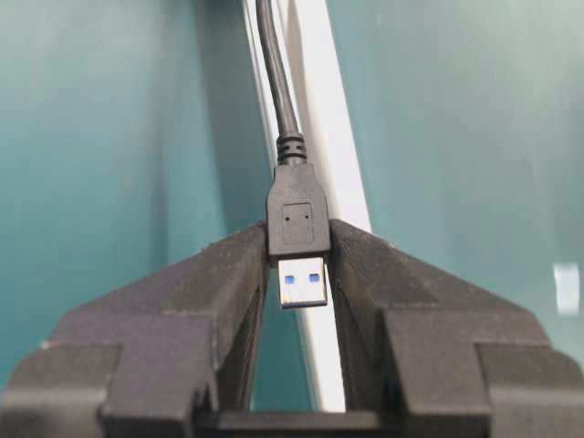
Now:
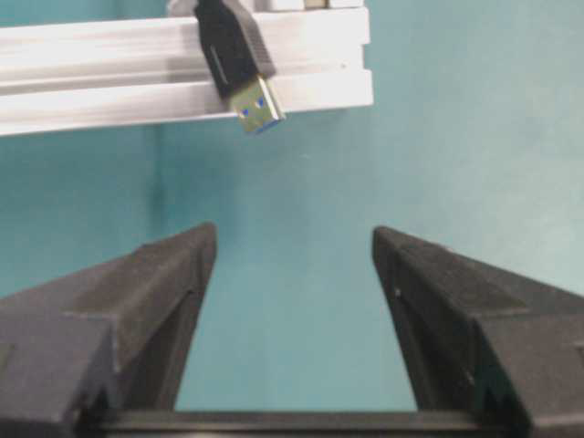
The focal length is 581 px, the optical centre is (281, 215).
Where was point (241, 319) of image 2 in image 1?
out of view
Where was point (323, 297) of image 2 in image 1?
out of view
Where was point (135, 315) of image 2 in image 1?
on the gripper
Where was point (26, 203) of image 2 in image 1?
out of view
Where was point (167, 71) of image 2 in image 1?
out of view
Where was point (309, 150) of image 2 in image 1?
out of view
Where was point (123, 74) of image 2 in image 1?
out of view
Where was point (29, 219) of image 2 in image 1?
out of view
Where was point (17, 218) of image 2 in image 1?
out of view
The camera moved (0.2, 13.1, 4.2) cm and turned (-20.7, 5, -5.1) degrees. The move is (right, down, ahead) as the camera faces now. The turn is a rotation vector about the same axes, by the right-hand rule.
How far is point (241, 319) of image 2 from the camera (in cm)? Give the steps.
Match in image 1: out of view, so can't triangulate
Depth by eye ≈ 21.8 cm
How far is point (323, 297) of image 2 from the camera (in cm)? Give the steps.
Match in image 1: out of view, so can't triangulate
Depth by eye ≈ 22.2 cm
